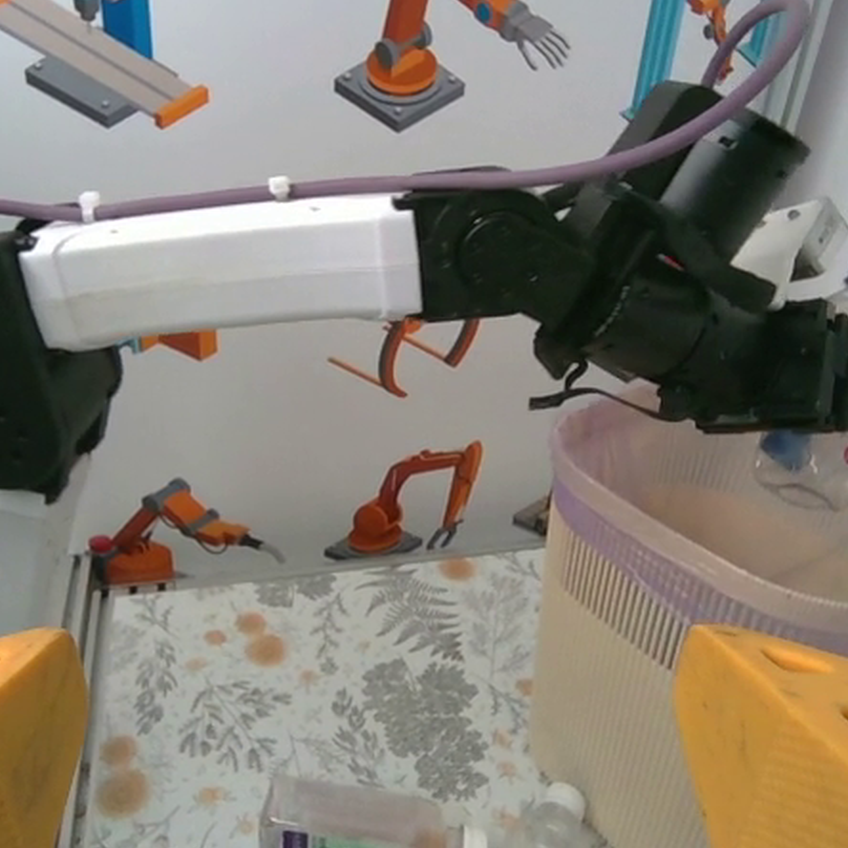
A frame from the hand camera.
**Question:** Say right or left: where is the bin at x=669, y=541 relative to the gripper jaws in the photo?
**Answer:** right

**Question:** In this view, are the fingertips located to the right of the bottle at x=814, y=470?
**Answer:** no

